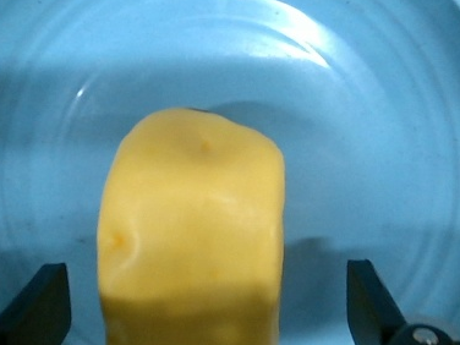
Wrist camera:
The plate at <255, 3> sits 9.5cm from the gripper's fingertips.
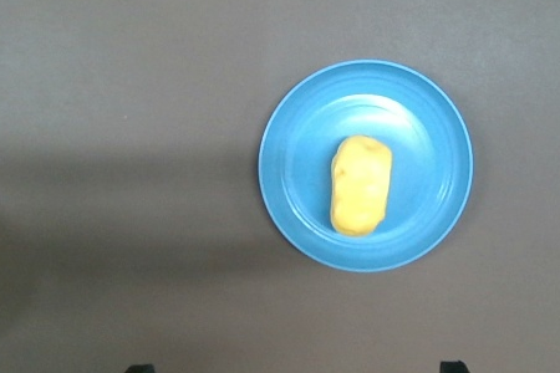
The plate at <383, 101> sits 32.5cm from the gripper's fingertips.
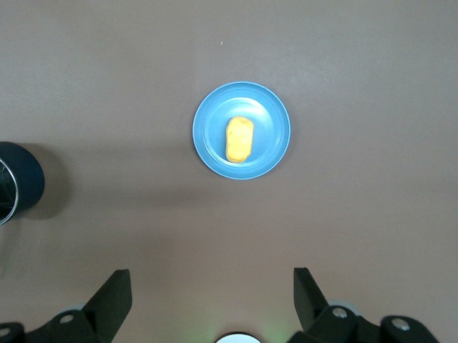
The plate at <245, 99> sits 45.0cm from the gripper's fingertips.
